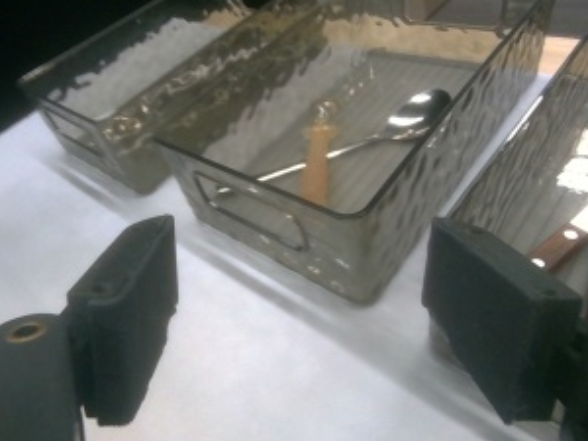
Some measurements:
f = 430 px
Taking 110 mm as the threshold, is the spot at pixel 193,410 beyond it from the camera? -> Yes
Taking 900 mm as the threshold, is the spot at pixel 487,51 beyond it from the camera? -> No
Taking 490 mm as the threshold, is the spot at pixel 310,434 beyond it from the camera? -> No
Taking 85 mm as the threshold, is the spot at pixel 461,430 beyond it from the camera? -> Yes
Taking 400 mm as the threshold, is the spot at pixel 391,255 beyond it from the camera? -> No
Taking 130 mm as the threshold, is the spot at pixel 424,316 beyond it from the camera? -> Yes
